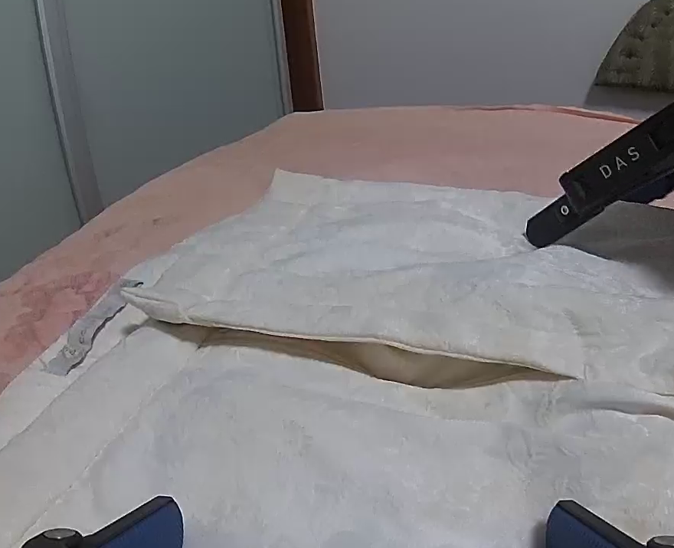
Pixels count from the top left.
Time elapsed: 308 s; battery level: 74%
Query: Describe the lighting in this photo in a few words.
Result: Soft, fairly dim indoor light
Query: Please compute the straight-line distance between point column 506, row 323 and the spot seen at column 380, row 440. Answer in a sentence.
Result: It comes to 5.7 centimeters.
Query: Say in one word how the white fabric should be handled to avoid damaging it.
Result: Gently
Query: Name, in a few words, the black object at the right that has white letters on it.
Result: Part of a robotic gripper
Query: Depth estimate for the spot seen at column 380, row 440, please. Answer in a sentence.
Result: It's about 15.3 centimeters away.
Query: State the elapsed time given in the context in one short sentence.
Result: The elapsed time is 308 s.
